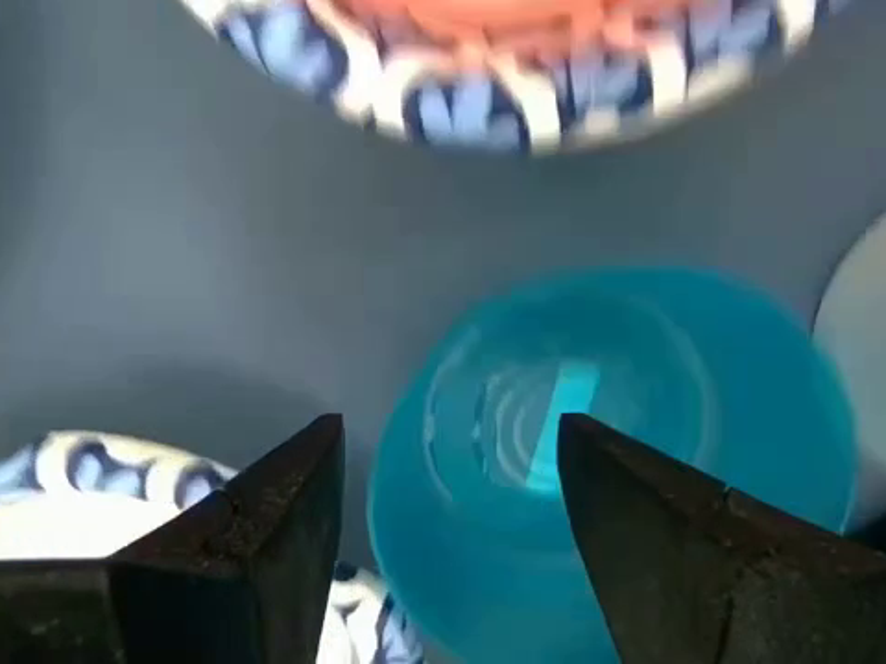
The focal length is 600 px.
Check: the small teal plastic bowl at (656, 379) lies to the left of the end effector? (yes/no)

No.

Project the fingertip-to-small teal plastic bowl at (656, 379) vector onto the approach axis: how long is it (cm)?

7

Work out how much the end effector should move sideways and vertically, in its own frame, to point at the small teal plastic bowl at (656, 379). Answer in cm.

right 7, down 2

